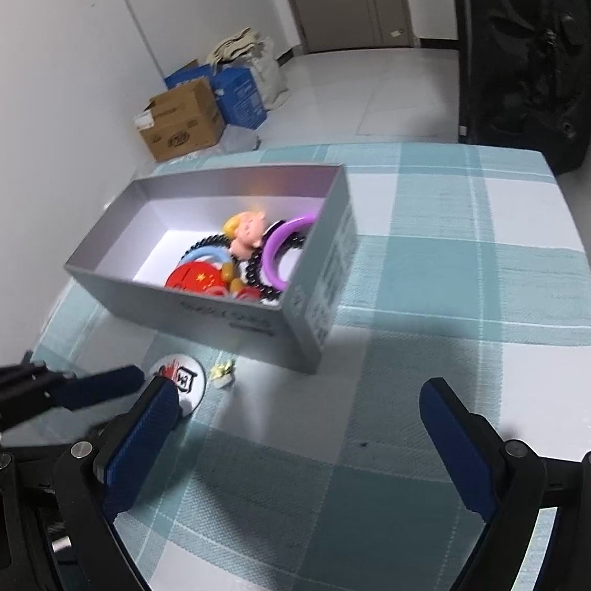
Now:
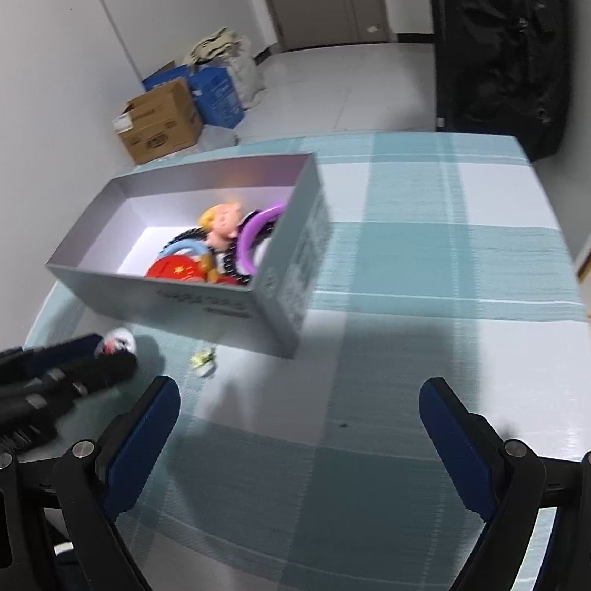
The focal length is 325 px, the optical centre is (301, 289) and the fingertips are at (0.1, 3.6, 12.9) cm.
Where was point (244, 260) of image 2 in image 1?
[268, 270]
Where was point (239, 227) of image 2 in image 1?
[263, 237]
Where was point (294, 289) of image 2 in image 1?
[320, 305]
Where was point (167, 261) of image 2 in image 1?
[189, 268]
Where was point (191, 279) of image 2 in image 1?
[213, 288]
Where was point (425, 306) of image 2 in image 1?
[450, 326]
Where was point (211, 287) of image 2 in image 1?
[238, 304]
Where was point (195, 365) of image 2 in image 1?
[213, 376]
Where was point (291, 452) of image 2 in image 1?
[309, 469]
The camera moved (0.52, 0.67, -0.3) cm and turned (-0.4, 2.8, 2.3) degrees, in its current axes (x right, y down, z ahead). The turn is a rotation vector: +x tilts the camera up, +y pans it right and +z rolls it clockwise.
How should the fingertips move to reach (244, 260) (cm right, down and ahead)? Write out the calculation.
Same point in image 1: (268, 270)
Lens distortion: too large to triangulate
Depth by eye ≈ 19.5 cm
Right of the camera = (x - centre x) * depth / focal length = (244 - 301) * 19.5 / 325 = -3.4 cm
Down from the camera = (y - centre y) * depth / focal length = (260 - 289) * 19.5 / 325 = -1.7 cm
From the fingertips = (right, down, depth) - fingertips = (-3.4, -1.7, 19.5) - (0.1, 3.6, 12.9) = (-3.5, -5.3, 6.6) cm
If I closed now, would that point be between the fingertips? no
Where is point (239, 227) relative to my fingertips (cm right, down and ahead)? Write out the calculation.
Same point in image 1: (263, 237)
Lens distortion: small
Corrected for the turn = (263, 237) rotated by (0.4, -2.8, -2.3) degrees = (245, 236)
Disparity in y = 236 - 227 = 9 px, too small to triangulate
Depth by eye ≈ 20.6 cm
Right of the camera ≈ -4.1 cm
Down from the camera ≈ -4.1 cm
From the fingertips = (right, down, depth) - fingertips = (-4.1, -4.1, 20.6) - (0.1, 3.6, 12.9) = (-4.2, -7.7, 7.7) cm
If I closed now, would that point be between the fingertips? no
